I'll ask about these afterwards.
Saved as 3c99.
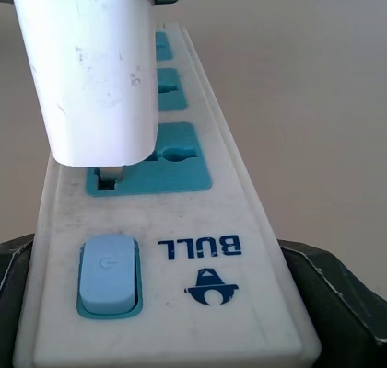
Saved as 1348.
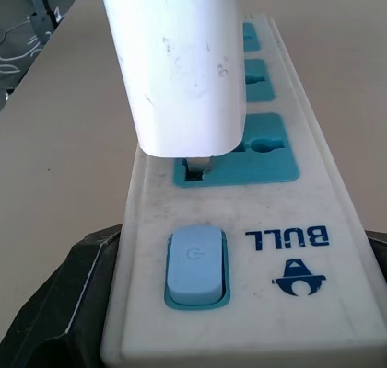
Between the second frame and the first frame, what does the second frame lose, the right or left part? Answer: Right.
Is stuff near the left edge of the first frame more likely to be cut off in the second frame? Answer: No.
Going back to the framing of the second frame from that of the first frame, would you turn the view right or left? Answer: Left.
